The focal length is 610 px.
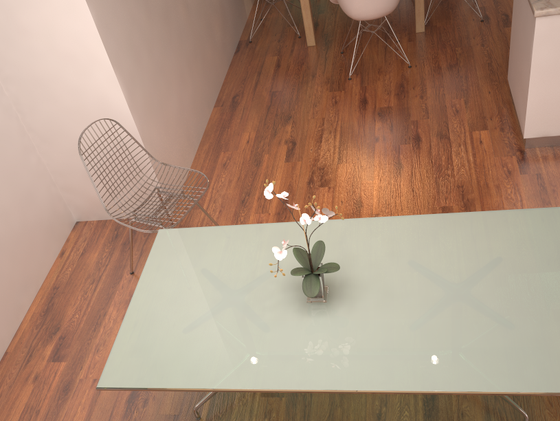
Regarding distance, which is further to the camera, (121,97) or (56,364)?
(121,97)

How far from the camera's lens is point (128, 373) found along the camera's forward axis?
2366mm

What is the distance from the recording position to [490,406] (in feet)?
8.47

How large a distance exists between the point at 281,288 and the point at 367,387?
619 millimetres

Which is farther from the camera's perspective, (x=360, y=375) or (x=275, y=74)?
(x=275, y=74)

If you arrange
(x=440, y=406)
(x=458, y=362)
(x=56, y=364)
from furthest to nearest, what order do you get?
(x=56, y=364) > (x=440, y=406) > (x=458, y=362)

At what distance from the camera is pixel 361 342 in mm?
2279

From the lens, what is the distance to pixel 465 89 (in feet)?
14.9

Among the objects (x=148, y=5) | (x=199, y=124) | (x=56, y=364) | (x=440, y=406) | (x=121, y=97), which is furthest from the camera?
(x=199, y=124)

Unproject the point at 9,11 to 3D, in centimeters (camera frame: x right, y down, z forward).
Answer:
(-141, -104, 324)

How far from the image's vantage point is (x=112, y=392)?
3.01 metres

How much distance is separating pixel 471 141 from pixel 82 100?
2461 mm

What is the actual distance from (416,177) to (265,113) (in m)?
1.47

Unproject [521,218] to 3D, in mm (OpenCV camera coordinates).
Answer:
(1036, 36, 2631)

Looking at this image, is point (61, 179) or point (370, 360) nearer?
point (370, 360)

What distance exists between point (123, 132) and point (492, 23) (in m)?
3.41

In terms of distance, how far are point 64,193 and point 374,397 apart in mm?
2485

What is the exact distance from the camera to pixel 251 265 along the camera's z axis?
271 cm

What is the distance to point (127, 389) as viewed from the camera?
7.60ft

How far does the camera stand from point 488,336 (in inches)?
86.5

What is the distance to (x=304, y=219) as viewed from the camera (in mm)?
2191

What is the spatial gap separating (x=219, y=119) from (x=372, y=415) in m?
2.92

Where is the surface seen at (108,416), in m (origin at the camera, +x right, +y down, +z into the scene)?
(-0.84, 1.01, 2.90)
